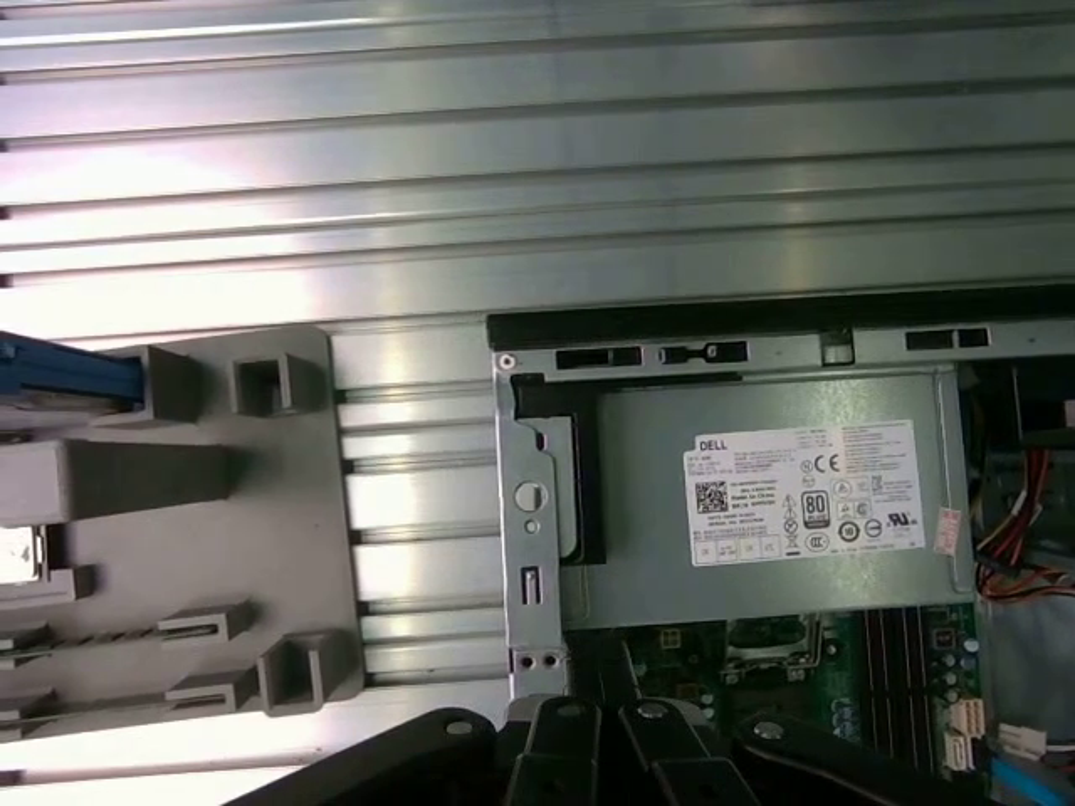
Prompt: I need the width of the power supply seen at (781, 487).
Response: 7.7 centimetres

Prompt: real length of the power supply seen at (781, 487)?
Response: 11.9 centimetres

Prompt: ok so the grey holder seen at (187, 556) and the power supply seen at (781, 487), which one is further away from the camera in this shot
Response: the grey holder

